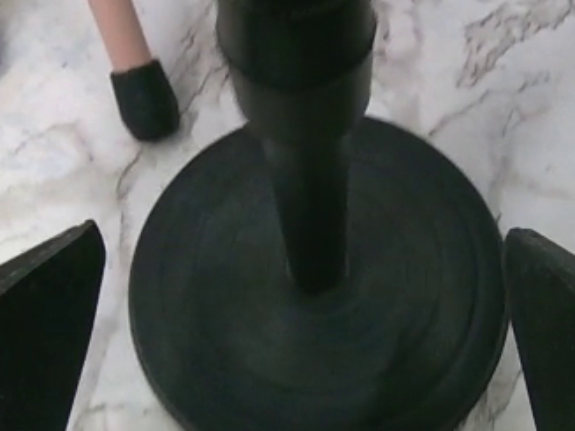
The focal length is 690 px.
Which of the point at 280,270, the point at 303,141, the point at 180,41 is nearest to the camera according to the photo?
the point at 303,141

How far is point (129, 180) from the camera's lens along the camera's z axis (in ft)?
0.786

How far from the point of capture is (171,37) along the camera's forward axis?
0.261 meters

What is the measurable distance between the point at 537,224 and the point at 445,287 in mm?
43

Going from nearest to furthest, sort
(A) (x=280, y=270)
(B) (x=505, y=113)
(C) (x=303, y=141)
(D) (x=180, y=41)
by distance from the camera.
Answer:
(C) (x=303, y=141) → (A) (x=280, y=270) → (B) (x=505, y=113) → (D) (x=180, y=41)

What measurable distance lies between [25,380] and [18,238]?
0.414 feet

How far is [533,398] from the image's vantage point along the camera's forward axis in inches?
5.12

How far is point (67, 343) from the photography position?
0.136 meters

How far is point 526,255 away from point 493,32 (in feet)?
0.474

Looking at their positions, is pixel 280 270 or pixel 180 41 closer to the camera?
pixel 280 270

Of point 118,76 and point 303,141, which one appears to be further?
point 118,76

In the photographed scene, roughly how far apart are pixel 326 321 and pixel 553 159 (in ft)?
0.319

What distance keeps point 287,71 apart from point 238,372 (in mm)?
128

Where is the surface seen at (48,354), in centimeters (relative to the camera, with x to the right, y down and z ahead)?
(-4.2, 2.4, 12.7)

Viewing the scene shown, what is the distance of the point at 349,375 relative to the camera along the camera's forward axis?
19.8cm

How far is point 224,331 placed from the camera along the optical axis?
0.204 meters

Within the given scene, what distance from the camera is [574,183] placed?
8.89 inches

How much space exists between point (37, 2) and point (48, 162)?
7.3cm

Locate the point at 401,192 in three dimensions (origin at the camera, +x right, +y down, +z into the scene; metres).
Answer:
(0.036, -0.007, 0.217)

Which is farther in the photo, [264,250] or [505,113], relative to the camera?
[505,113]

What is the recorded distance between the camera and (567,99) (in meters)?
0.238

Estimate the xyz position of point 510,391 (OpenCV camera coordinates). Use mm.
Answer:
(66, 52, 203)

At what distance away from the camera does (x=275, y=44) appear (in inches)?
3.35
